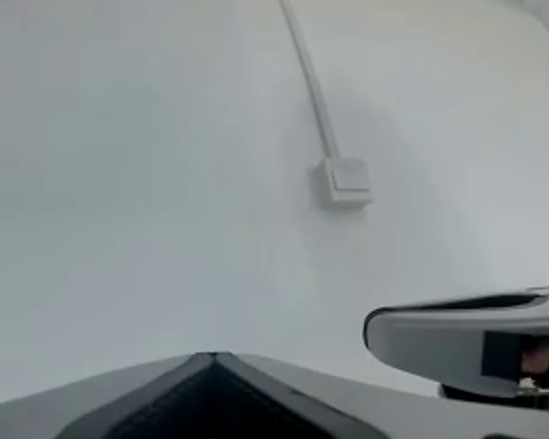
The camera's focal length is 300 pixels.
Q: Is the distance from the camera to point 93,186 smaller than the distance from the camera to point 158,32? Reply YES or NO.
A: YES
Q: What's the range from the camera to point 278,270?
A: 498 mm
Q: How far away does point 50,38 sit from the point where this was shot?
A: 524 mm
Q: depth from camera for point 241,227
A: 504 mm
Q: Depth estimate for point 170,46, please.
A: 595 mm
Q: Can you tell how far point 384,272 is from the camera?
A: 552 mm
